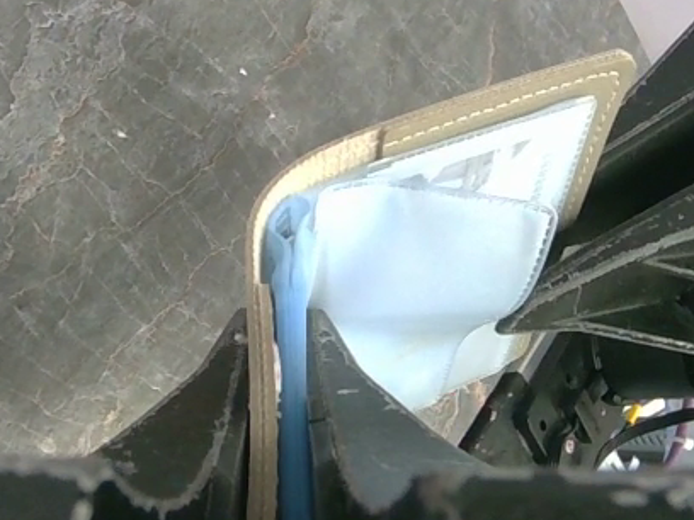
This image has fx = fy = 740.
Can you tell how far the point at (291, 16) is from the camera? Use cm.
Close to 35.6 cm.

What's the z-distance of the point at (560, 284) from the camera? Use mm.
Close to 166 mm.

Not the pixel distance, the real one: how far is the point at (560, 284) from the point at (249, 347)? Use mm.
I'd say 80 mm.

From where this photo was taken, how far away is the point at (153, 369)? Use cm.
27.8 cm, roughly.

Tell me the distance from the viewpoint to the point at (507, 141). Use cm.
It's roughly 13.9 cm from the lens.

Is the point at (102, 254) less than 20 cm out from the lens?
Nope.

